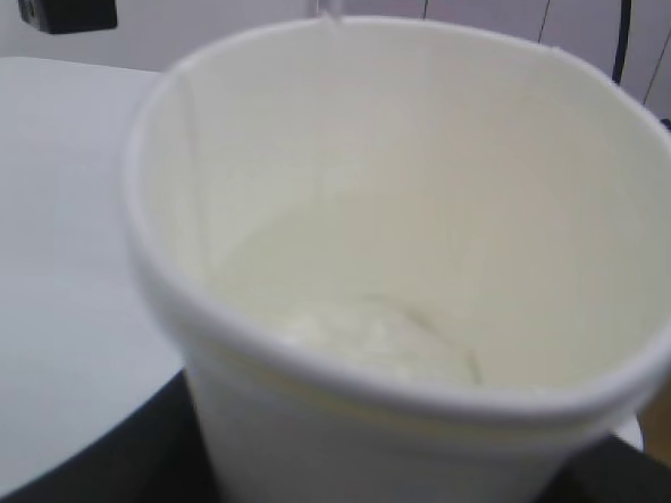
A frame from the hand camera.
Tell me the distance from the viewpoint to the spot at pixel x=632, y=468. Measure in cm. Number only.
7.4
what is distance of the spot at pixel x=15, y=386 to the camera
Measure in cm. Number only.
25.1
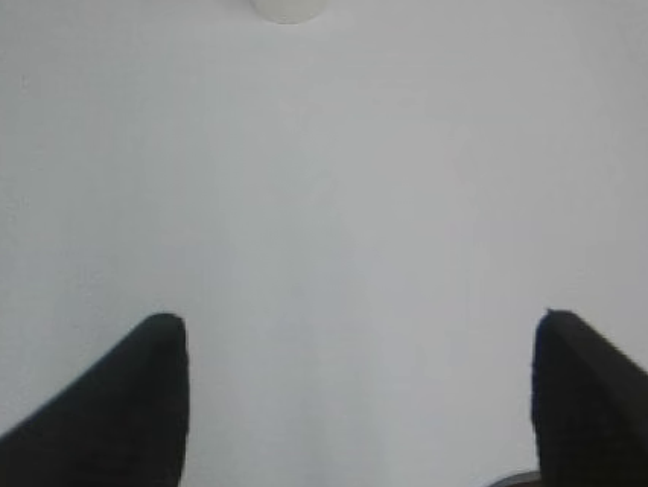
Tell me the distance from the viewpoint to the spot at pixel x=107, y=12. Measure in cm. Number only.
52.4
what is distance of the spot at pixel x=192, y=96 to the camera
Measure in cm. Number only.
47.6
